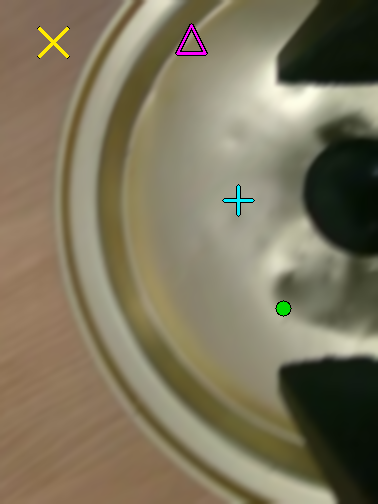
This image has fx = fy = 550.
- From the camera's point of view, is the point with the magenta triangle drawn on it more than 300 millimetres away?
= no
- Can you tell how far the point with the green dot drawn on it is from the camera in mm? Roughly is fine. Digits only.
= 150
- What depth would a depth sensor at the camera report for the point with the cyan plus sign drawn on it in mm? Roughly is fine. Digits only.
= 150
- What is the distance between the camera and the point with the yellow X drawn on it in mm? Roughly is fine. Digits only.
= 236
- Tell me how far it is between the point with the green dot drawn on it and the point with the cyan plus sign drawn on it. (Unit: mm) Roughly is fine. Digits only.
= 31
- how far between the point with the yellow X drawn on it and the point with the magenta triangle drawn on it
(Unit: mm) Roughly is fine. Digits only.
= 110
